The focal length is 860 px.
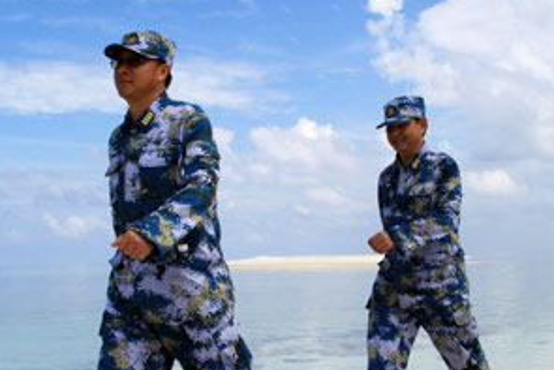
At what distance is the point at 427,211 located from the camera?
5303 mm

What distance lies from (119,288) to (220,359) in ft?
1.85

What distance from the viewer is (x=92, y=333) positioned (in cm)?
1848

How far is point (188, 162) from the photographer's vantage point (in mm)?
3901

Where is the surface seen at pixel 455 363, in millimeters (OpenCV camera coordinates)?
(1113, 1116, 5329)

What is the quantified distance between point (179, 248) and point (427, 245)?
193cm

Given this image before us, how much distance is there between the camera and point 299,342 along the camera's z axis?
50.0 ft

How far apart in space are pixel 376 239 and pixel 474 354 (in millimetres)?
1102

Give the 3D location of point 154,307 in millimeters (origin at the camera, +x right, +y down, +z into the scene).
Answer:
(-541, 544, 3810)

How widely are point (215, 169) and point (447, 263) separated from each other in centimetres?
190

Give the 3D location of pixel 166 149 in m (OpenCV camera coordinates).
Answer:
(-0.50, -0.16, 3.94)

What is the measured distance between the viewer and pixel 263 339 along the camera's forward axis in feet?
52.3

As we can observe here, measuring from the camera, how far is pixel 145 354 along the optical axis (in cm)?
391

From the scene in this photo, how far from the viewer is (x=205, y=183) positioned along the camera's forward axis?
3.86 meters

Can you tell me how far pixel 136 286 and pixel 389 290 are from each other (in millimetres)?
1961

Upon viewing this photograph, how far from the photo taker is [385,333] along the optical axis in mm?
5292

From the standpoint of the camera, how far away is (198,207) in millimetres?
3774
